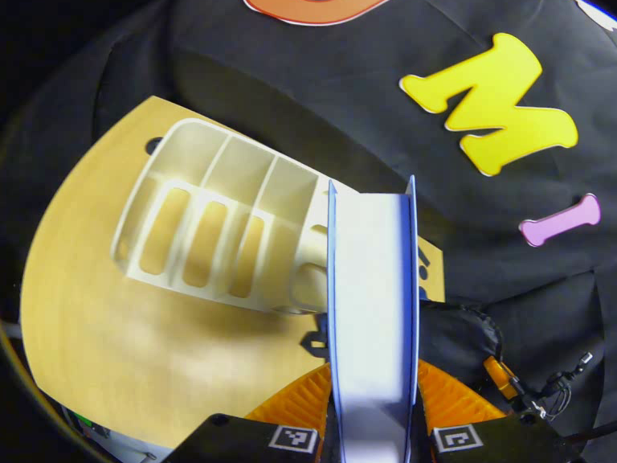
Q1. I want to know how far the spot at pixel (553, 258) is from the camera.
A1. around 599 mm

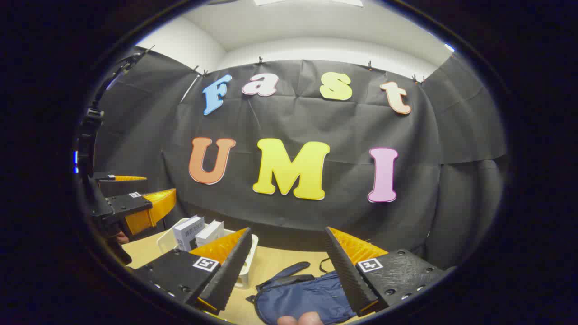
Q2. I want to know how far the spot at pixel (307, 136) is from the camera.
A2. around 709 mm

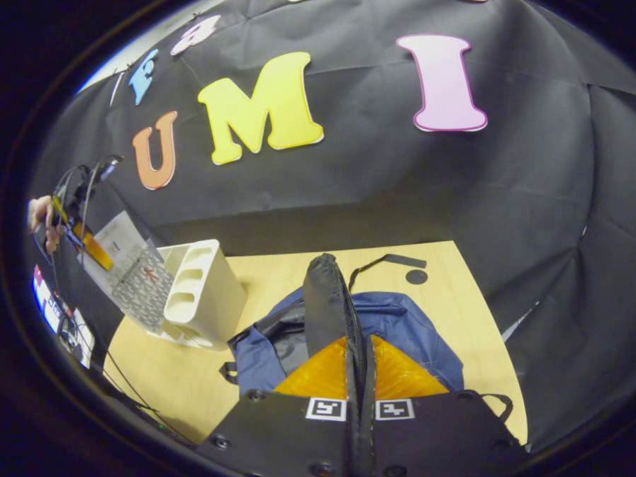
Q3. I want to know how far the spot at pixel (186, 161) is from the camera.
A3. around 663 mm

